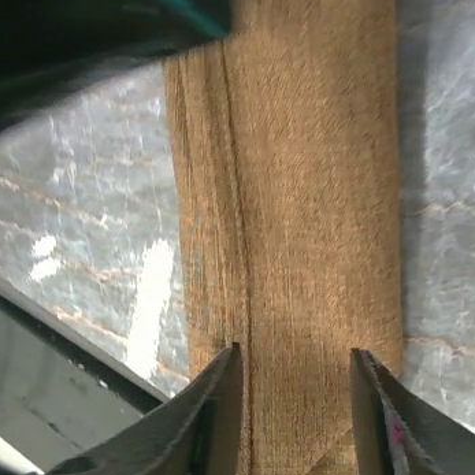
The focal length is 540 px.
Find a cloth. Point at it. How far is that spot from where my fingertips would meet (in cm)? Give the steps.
Where the fingertips would meet: at (295, 361), depth ≈ 14.9 cm
Cloth: at (282, 110), depth ≈ 16.6 cm
Forward = object depth - fingertip depth = 16.6 - 14.9 = 1.7 cm
Right of the fingertips ≈ -0.4 cm
Down from the fingertips ≈ -7.5 cm
Total distance = √(forward² + right² + down²) = √(1.7² + (-0.4)² + (-7.5)²) = 7.7 cm
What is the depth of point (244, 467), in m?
0.194
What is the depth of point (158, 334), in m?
0.260
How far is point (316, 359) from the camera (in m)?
0.191
